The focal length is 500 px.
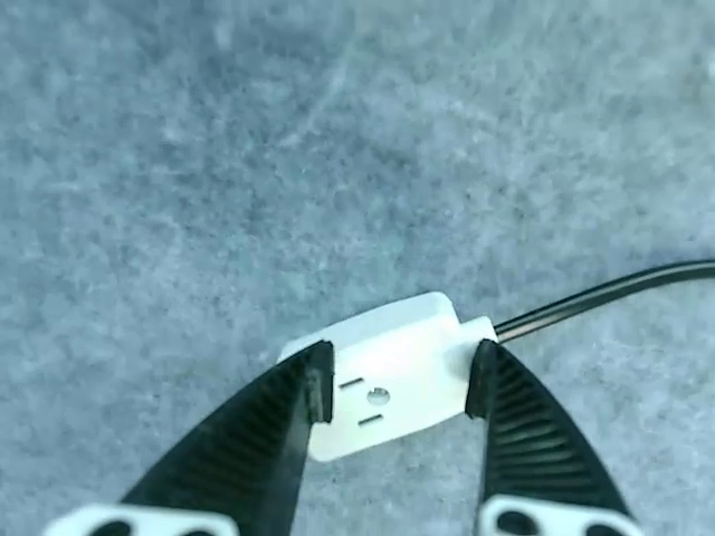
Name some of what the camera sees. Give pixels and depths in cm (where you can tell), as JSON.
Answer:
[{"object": "black cord", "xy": [603, 295]}, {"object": "socket", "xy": [385, 393]}, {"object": "grey carpet", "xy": [169, 168], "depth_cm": 11.6}]

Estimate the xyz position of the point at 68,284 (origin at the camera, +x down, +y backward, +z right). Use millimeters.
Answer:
(4, -129, -77)

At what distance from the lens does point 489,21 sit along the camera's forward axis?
0.10 metres

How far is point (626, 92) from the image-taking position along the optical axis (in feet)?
0.35

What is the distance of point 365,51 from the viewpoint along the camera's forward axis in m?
0.11

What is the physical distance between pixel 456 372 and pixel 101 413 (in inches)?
4.04

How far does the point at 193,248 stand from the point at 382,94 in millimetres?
59

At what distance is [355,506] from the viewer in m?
0.16

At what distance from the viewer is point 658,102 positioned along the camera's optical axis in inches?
4.27

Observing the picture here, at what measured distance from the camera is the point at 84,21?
0.344 feet

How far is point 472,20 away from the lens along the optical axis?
4.06 inches

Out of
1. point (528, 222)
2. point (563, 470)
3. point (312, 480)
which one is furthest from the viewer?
point (312, 480)

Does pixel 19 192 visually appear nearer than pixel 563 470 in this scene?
No

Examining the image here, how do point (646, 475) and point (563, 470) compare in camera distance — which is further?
point (646, 475)

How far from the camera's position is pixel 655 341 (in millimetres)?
131

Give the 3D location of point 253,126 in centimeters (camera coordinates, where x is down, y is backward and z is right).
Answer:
(-3.2, -11.2, -2.6)

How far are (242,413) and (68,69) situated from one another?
82 mm

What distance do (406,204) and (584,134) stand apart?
4.2 cm
